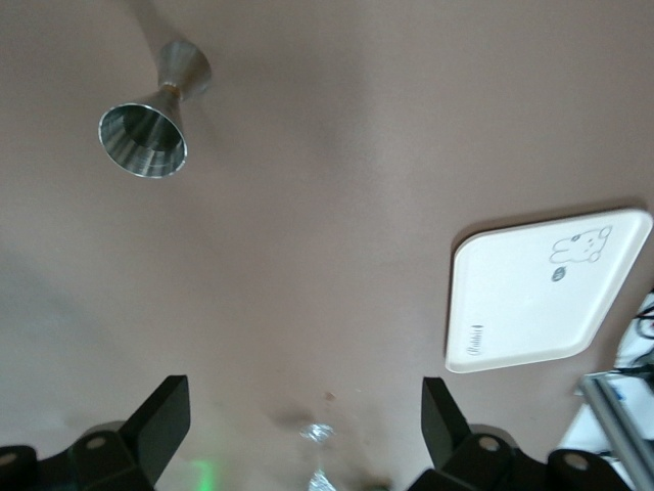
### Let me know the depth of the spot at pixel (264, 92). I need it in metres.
0.325 m, roughly.

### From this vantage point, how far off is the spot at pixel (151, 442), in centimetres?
Its depth is about 12.1 cm.

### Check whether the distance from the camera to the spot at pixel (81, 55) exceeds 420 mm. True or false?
false

